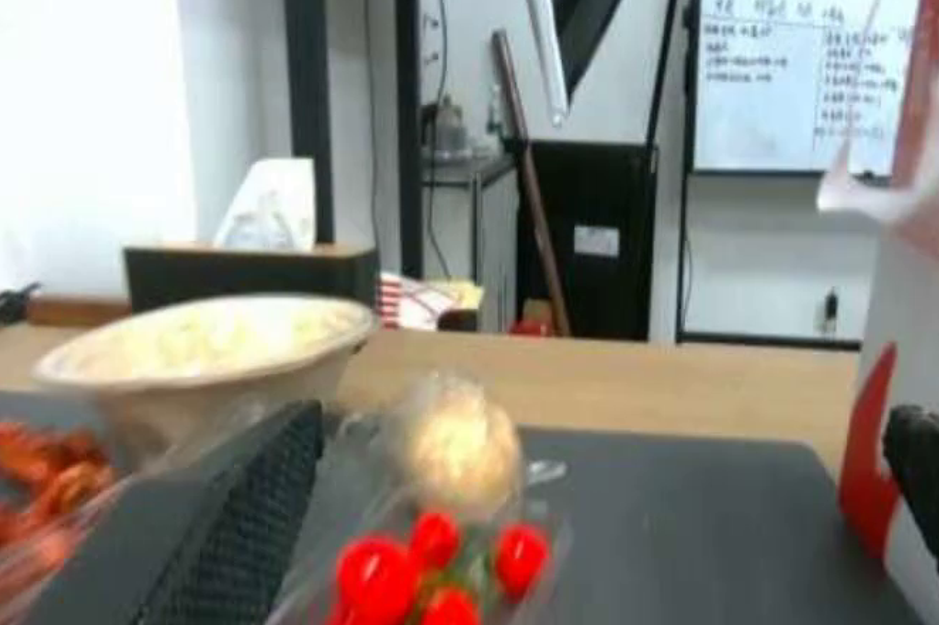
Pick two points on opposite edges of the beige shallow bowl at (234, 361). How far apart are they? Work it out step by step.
Real span ≈ 17.8 cm
Endpoints: (91, 397), (374, 327)
Span in pixels = √((374 - 91)² + (397 - 327)²) = 292 px
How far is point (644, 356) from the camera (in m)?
0.731
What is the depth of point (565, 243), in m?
2.724
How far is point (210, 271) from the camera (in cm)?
67.4
